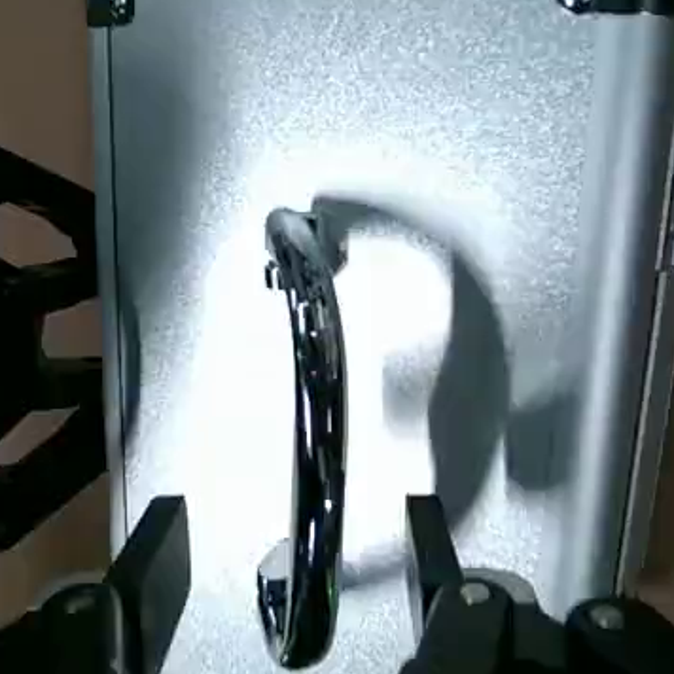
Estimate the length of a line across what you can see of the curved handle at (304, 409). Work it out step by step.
Real span ≈ 10.6 cm
Endpoints: (299, 669), (309, 213)
Span in the image = sqrt((309 - 299)^2 + (669 - 213)^2) = 456 px
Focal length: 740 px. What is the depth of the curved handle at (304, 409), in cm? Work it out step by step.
Distance from the camera = focal length * real span / span in the image = 740 * 10.6 / 456 = 17.2 cm
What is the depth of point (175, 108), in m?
0.19
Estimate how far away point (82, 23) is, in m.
0.42
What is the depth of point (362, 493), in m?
0.19
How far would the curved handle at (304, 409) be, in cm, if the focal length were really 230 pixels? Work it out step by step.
Distance from the camera = focal length * real span / span in the image = 230 * 10.6 / 456 = 5.3 cm
